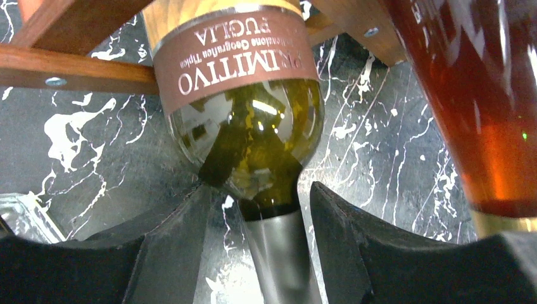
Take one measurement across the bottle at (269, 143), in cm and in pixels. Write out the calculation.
Real size ≈ 6.0 cm
Edges: (186, 162), (320, 133)
Size in pixels = √((320 - 186)² + (162 - 133)²) = 137 px
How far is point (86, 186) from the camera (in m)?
0.188
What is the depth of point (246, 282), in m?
0.205
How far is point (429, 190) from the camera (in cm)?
24.4
